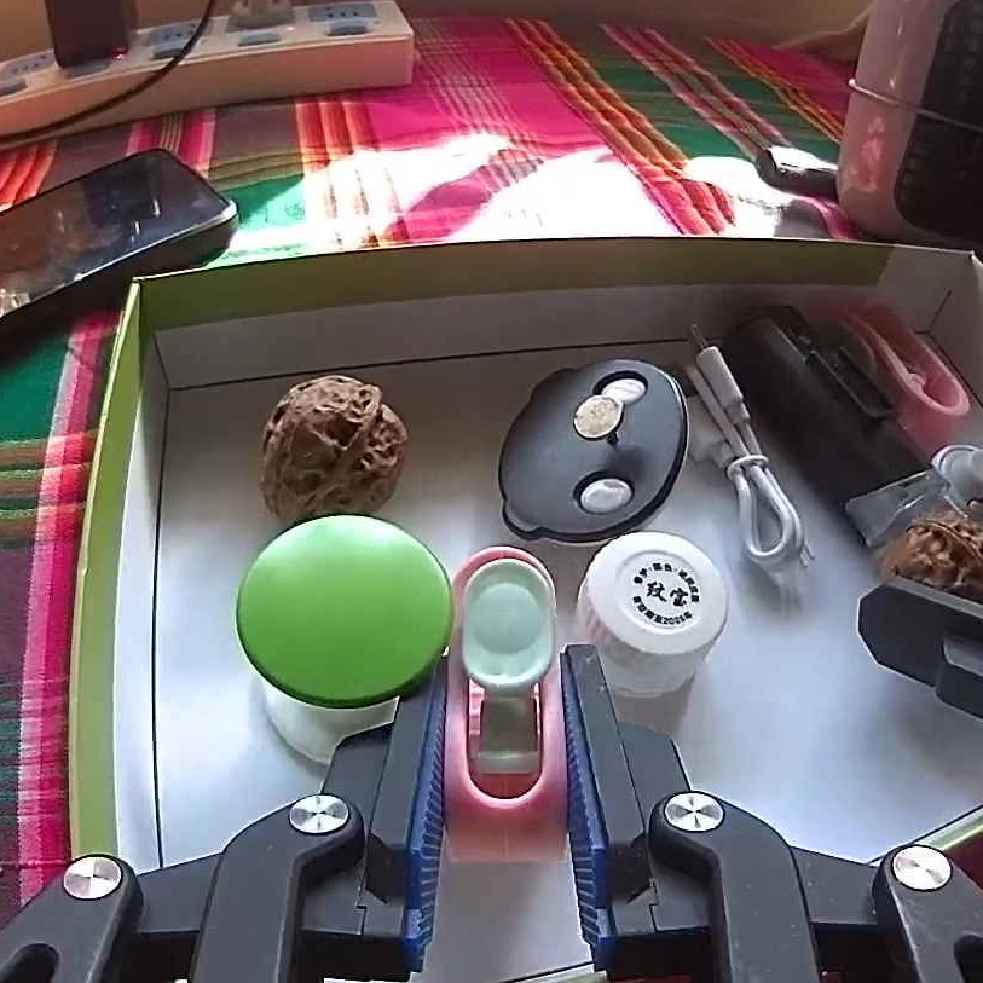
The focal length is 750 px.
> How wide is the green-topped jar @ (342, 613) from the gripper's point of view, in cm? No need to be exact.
roughly 3cm
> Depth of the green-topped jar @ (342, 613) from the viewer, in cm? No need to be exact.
11cm.
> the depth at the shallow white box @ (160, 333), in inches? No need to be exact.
Looks like 6in.
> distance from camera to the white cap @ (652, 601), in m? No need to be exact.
0.13m, roughly.
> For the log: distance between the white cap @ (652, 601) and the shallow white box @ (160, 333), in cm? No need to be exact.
I get 12cm.
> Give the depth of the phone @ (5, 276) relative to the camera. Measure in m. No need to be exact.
About 0.18m from the camera.
